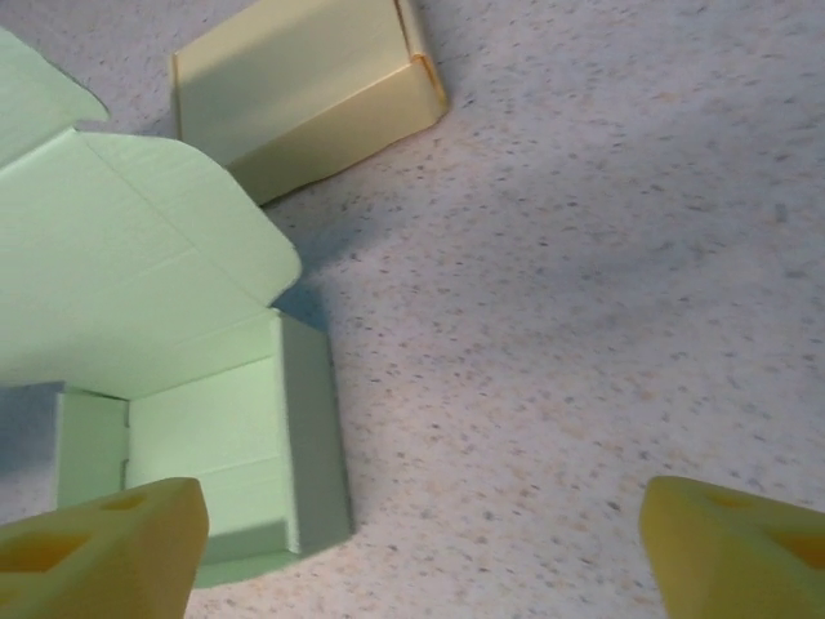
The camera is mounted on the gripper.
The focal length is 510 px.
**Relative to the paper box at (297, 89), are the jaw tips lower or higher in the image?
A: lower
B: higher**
A

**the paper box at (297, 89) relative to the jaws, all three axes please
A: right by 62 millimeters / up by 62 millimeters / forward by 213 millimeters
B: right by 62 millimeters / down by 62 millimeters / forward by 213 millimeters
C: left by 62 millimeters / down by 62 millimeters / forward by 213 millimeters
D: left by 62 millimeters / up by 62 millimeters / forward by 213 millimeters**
D

